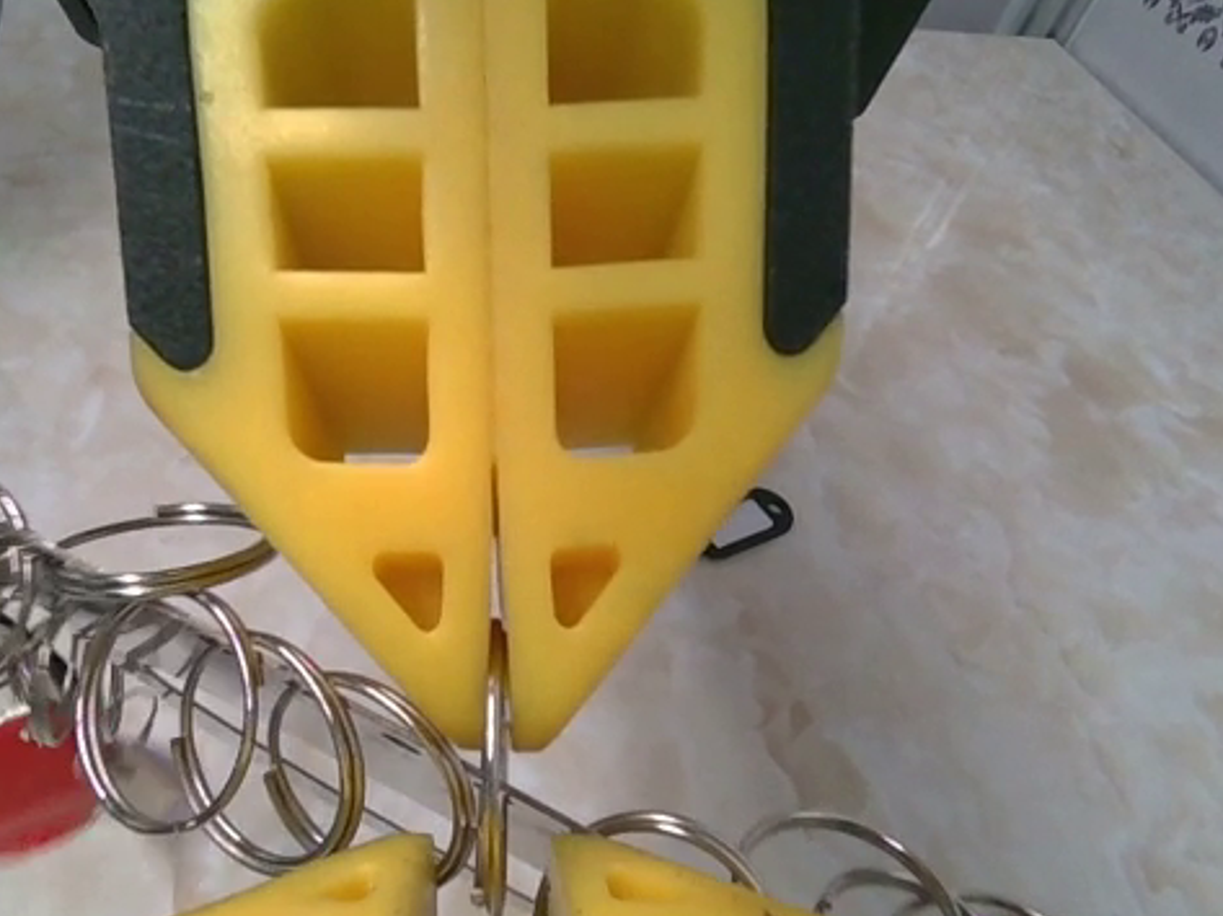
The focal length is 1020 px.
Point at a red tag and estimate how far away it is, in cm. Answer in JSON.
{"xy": [32, 798], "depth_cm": 26.6}
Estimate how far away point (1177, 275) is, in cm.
54.7
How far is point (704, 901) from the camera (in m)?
0.08
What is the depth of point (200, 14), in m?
0.07
